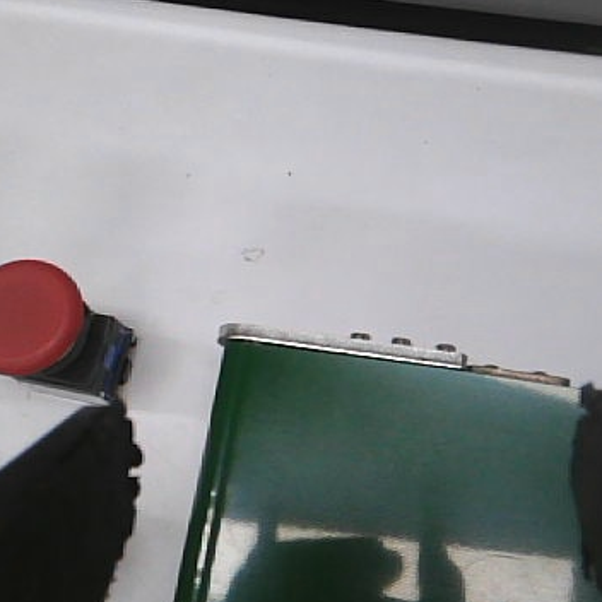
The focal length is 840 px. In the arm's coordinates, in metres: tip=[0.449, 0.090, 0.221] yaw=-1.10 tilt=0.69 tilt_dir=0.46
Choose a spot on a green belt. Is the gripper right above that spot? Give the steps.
Green belt: pixel (385, 472)
Going straight down, the gripper lands at: (327, 534)
Gap right in the picture ≈ 0.017 m
Gap up in the picture ≈ 0.017 m
Picture right, in the arm's axes = (cos(yaw), sin(yaw)) = (cos(-1.10), sin(-1.10)) = (0.454, -0.891)
Picture up, in the arm's axes = (-sin(yaw), cos(yaw)) = (0.891, 0.454)
Move = gap right × picture right + gap up × picture up = 0.017 × (0.454, -0.891) + 0.017 × (0.891, 0.454) = (0.023, -0.007) m
Target = tip + move = (0.449, 0.090) + (0.023, -0.007) = (0.472, 0.083) m
Distance to move = √(0.023² + (-0.007)²) = 0.024 m
Lined up (within 0.02 m)? 0.024 ≥ 0.02, so no
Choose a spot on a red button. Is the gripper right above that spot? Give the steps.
Red button: pixel (23, 318)
Going straight down, the gripper lands at: (327, 534)
Gap right in the picture ≈ -0.098 m
Gap up in the picture ≈ 0.061 m
Picture right, in the arm's axes = (cos(yaw), sin(yaw)) = (cos(-1.10), sin(-1.10)) = (0.454, -0.891)
Picture up, in the arm's axes = (-sin(yaw), cos(yaw)) = (0.891, 0.454)
Move = gap right × picture right + gap up × picture up = -0.098 × (0.454, -0.891) + 0.061 × (0.891, 0.454) = (0.010, 0.115) m
Target = tip + move = (0.449, 0.090) + (0.010, 0.115) = (0.459, 0.205) m
Distance to move = √(0.010² + 0.115²) = 0.115 m
Lined up (within 0.02 m)? 0.115 ≥ 0.02, so no
